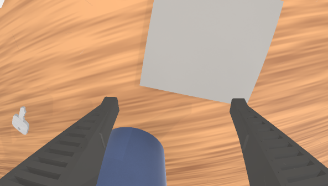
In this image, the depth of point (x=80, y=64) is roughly 14.0 centimetres.
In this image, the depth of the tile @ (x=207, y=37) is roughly 11.8 centimetres.
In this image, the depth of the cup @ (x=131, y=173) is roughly 11.8 centimetres.
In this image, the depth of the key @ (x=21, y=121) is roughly 17.4 centimetres.
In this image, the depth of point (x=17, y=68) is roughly 14.7 centimetres.
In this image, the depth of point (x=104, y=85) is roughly 14.7 centimetres.
